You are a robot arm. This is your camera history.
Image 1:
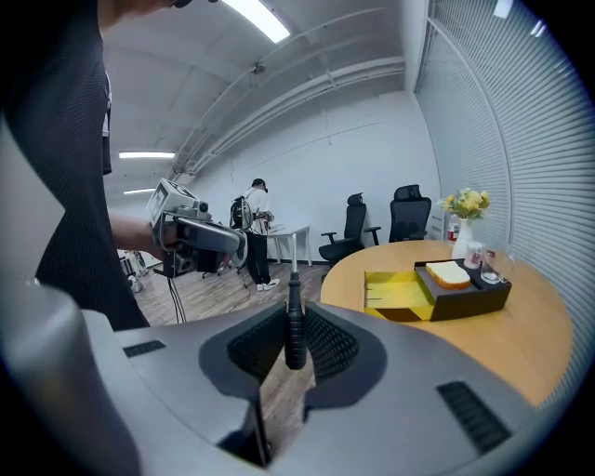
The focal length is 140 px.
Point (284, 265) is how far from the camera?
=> Looks like 2.83 m.
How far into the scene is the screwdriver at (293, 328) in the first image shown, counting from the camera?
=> It's roughly 0.10 m from the lens.
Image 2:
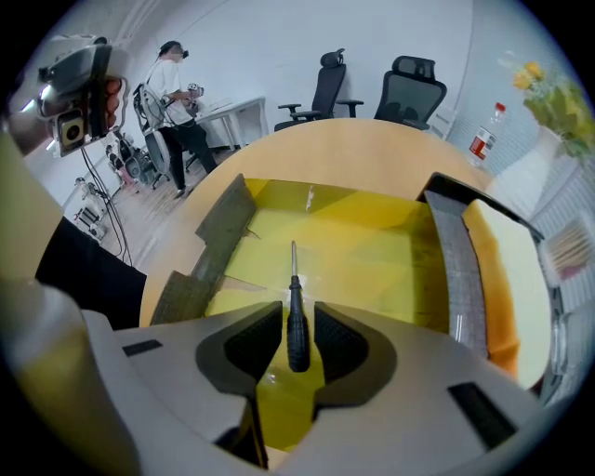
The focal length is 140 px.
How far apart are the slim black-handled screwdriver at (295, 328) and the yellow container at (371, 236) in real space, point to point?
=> roughly 0.12 m
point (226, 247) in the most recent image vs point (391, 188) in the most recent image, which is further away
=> That would be point (391, 188) in the most recent image.
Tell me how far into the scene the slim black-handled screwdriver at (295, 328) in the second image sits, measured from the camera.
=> I'd say 0.10 m.
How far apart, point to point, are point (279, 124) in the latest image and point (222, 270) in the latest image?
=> Best guess: 1.68 m.
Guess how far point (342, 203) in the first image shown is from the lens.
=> Point (342, 203) in the first image shown sits about 2.10 m away.
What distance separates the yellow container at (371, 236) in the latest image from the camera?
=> 0.14 m or so.
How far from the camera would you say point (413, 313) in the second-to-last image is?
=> That's 0.26 m.
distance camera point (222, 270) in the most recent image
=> The camera is 0.14 m from point (222, 270) in the most recent image.
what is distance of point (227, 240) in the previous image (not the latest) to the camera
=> I'd say 0.17 m.
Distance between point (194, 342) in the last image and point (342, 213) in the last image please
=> 0.16 m
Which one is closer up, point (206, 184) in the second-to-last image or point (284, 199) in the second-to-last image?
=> That would be point (284, 199) in the second-to-last image.
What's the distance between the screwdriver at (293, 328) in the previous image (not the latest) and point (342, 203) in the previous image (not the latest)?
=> The distance is about 2.20 m.
